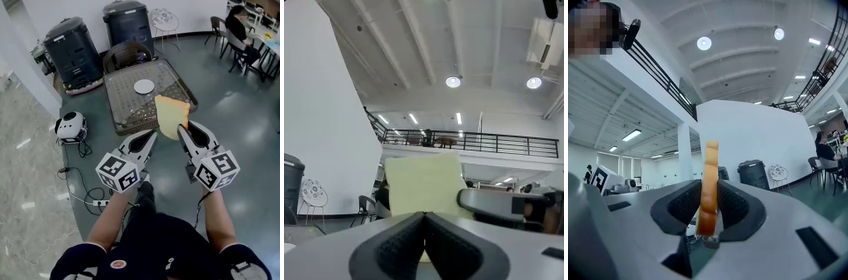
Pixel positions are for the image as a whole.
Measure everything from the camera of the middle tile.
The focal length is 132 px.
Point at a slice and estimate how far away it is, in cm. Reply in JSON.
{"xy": [424, 185], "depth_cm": 16.2}
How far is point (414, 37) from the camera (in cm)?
421.4
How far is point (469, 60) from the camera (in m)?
4.727
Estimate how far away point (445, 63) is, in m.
5.262
